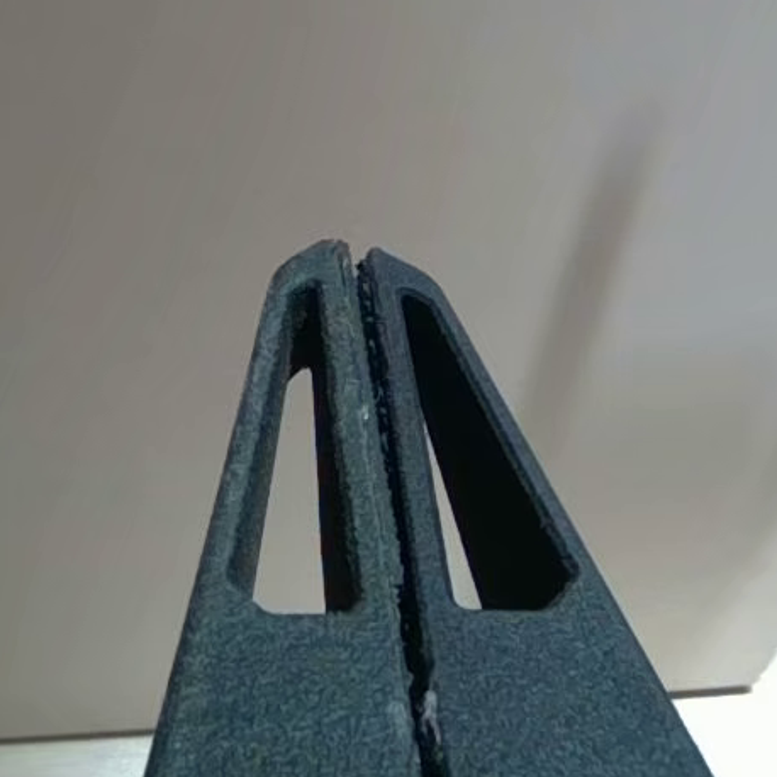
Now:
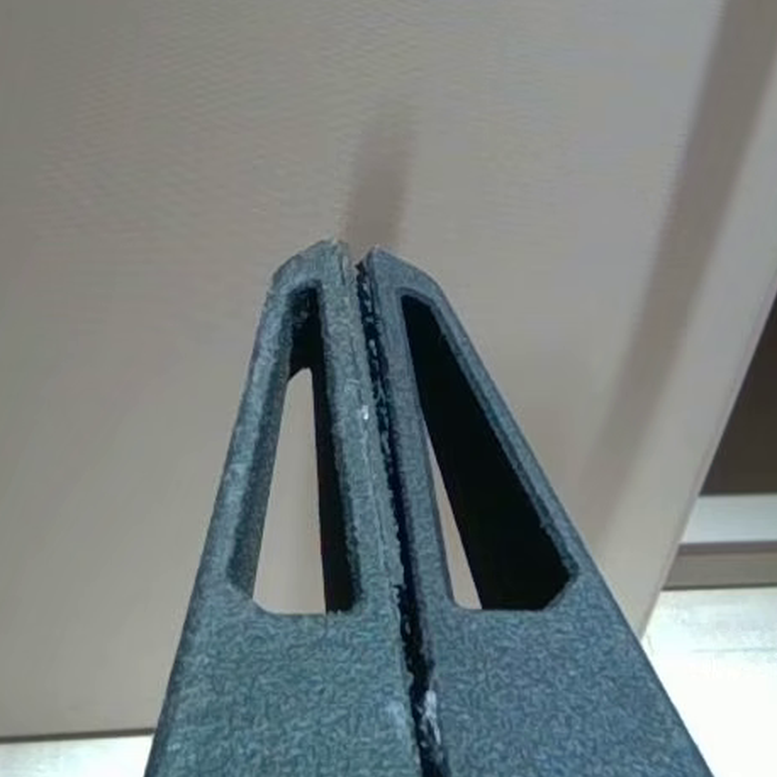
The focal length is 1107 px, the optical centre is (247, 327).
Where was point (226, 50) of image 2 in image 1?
[492, 46]
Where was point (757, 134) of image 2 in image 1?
out of view
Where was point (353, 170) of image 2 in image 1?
[595, 165]
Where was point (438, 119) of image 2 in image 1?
[685, 115]
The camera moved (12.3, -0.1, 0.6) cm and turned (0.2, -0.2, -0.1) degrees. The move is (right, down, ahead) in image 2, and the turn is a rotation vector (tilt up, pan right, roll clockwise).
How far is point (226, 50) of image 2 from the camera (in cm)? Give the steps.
Match in image 1: (492, 46)
Lens distortion: small
Without the rotation = (492, 46) rotated by (-0.2, 0.2, 0.1) degrees = (496, 50)
Shift in x = 496 − 226 = 270 px
Pixels from centre = 496 − 247 = 249 px
Depth = (focal length × move right − pixels from centre × move ahead) / shift = (1107 × 12.3 − 249 × 0.6) / 270 = (13616.1 − 149.4) / 270 = 13466.7 / 270 = 49.9 cm
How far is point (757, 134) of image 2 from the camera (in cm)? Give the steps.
Match in image 1: out of view, so can't triangulate
Depth by eye ≈ 54.1 cm
